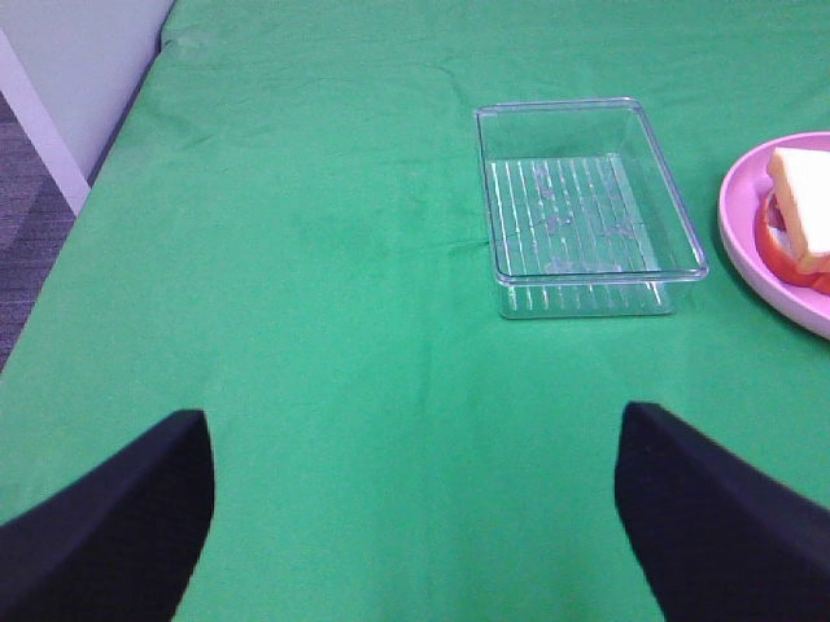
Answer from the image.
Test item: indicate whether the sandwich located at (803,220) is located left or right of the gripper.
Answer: right
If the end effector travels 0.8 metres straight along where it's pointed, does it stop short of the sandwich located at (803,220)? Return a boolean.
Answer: false
